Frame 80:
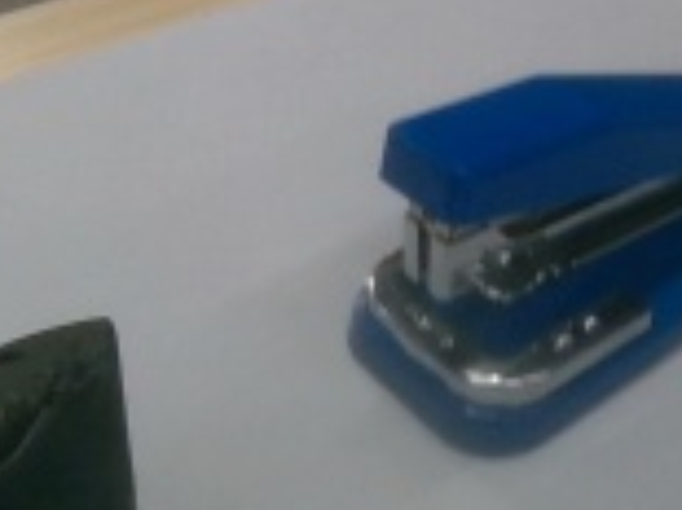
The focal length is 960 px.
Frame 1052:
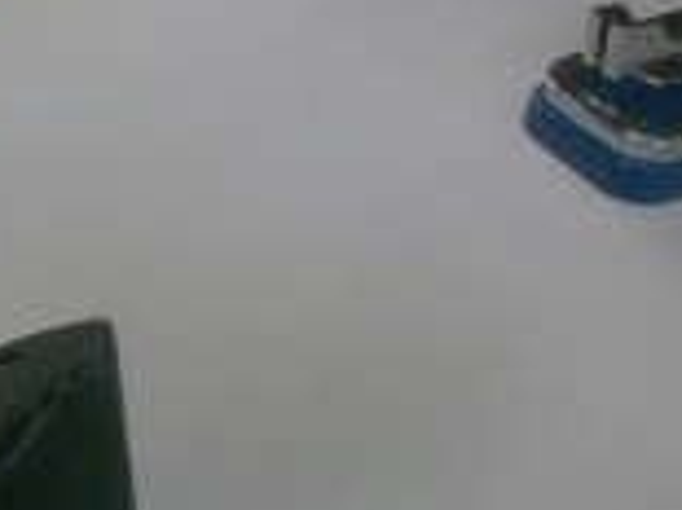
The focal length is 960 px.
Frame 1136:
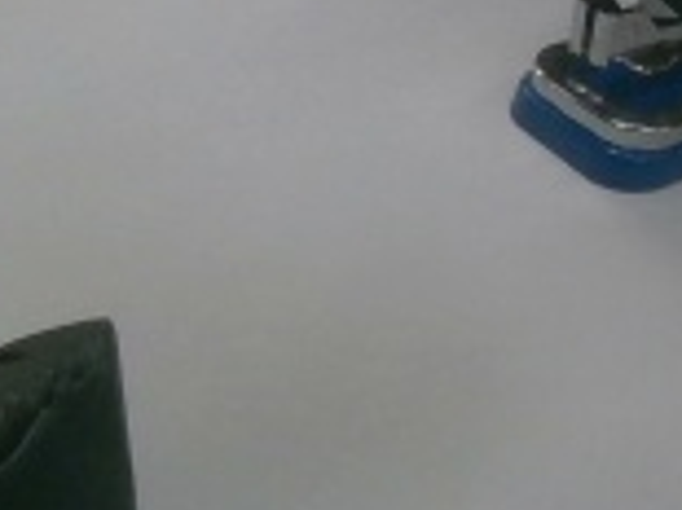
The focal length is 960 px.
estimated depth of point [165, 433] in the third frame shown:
195 millimetres
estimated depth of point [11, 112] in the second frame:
296 millimetres
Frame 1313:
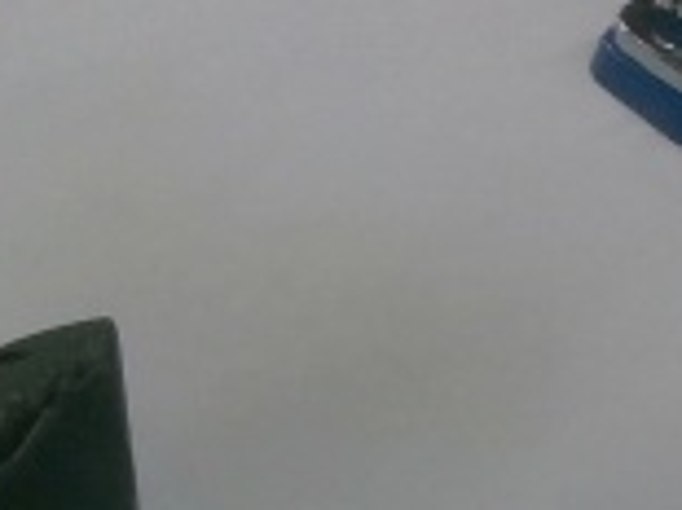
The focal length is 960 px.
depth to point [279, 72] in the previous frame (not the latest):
304 millimetres
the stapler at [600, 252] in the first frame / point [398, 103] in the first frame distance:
120 millimetres
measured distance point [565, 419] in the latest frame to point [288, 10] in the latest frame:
172 millimetres
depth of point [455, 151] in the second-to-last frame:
266 millimetres
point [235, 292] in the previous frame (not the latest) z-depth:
226 millimetres
